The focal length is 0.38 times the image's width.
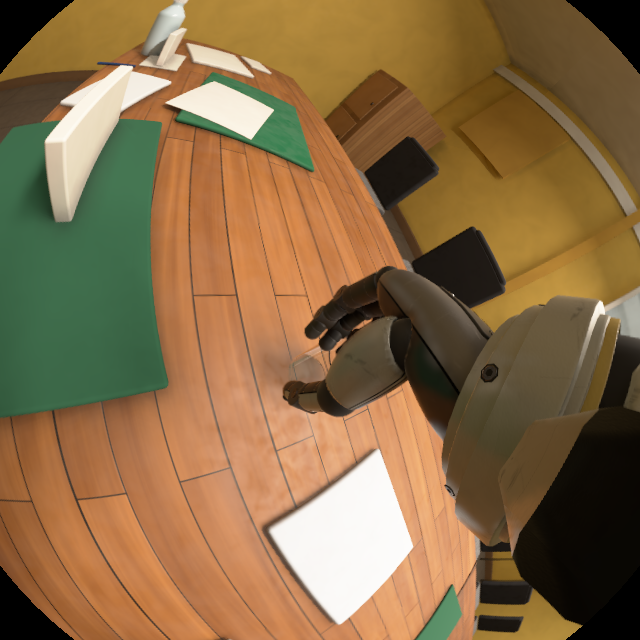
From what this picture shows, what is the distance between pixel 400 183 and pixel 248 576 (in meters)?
1.942

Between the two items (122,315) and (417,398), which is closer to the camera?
(417,398)

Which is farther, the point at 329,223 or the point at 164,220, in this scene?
the point at 329,223

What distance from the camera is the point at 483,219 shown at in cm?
229.9

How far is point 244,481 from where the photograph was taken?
0.719 feet

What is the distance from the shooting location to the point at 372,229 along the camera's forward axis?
64.9 centimetres

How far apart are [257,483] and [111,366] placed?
0.649 ft

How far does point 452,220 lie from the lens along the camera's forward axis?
8.546 ft

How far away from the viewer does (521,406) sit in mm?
27

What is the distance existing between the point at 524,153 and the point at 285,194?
10.554 ft

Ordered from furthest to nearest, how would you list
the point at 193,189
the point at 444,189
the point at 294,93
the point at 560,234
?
the point at 444,189, the point at 560,234, the point at 294,93, the point at 193,189

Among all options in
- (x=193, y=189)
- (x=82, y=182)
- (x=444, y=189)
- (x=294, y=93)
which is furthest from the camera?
(x=444, y=189)

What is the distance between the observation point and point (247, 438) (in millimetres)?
244

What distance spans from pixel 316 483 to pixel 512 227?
122.83 inches

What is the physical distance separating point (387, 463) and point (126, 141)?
70.1 cm

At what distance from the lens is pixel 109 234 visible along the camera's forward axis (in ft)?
0.628

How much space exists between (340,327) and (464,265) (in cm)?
138.5

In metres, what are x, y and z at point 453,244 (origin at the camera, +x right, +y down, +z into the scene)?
(0.803, -0.454, 1.263)

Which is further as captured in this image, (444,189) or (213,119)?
(444,189)

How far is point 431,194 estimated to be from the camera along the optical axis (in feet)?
9.060

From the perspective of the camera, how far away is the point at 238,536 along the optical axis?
0.182 meters

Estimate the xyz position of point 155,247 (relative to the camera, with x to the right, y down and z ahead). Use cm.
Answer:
(-20.8, -9.1, 24.9)

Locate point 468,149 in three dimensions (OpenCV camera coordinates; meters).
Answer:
(1.965, -2.256, 2.231)
